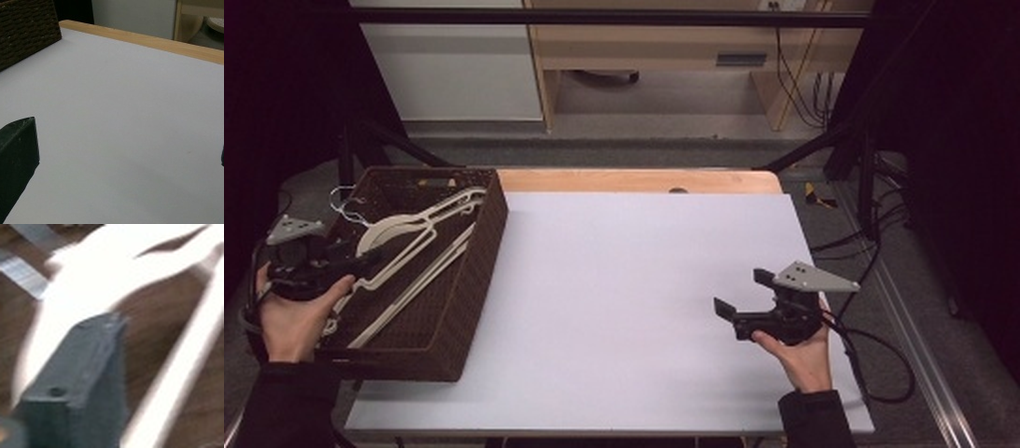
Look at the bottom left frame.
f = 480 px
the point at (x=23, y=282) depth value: 34 cm
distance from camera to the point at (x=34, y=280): 34 cm
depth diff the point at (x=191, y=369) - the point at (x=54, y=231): -8 cm
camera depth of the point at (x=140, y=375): 29 cm
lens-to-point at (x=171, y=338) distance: 30 cm
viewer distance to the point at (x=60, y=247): 36 cm
